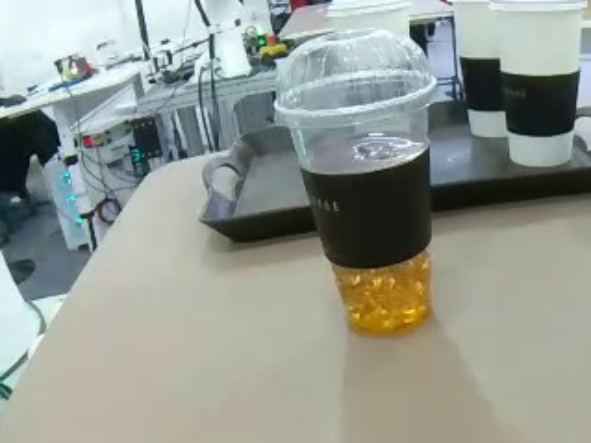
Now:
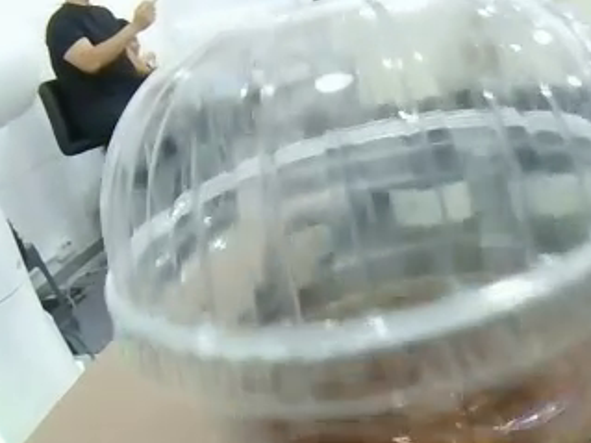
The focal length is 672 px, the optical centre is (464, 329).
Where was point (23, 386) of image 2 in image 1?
out of view
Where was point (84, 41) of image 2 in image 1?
out of view
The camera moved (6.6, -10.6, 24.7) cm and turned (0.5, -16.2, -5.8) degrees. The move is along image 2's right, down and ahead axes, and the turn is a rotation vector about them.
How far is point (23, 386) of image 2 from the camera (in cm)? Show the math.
In image 1: out of view, so can't triangulate
Depth ≈ 51.5 cm
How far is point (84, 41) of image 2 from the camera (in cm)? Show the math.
In image 1: out of view, so can't triangulate
Depth ≈ 207.4 cm
